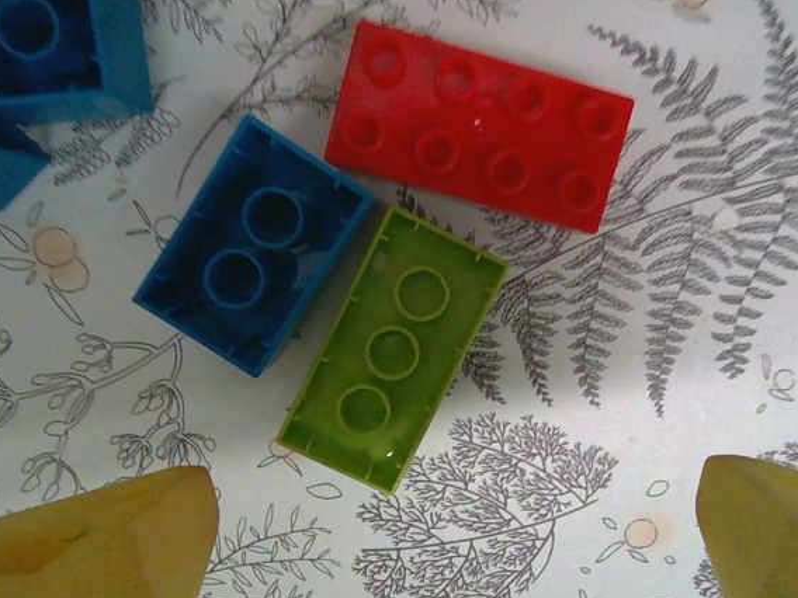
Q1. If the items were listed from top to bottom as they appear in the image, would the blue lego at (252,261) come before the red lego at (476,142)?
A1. no

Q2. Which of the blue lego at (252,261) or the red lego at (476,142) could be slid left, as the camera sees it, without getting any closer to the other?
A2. the blue lego

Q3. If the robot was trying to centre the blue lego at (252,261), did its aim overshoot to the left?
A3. no

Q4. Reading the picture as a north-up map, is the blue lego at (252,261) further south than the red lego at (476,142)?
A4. yes

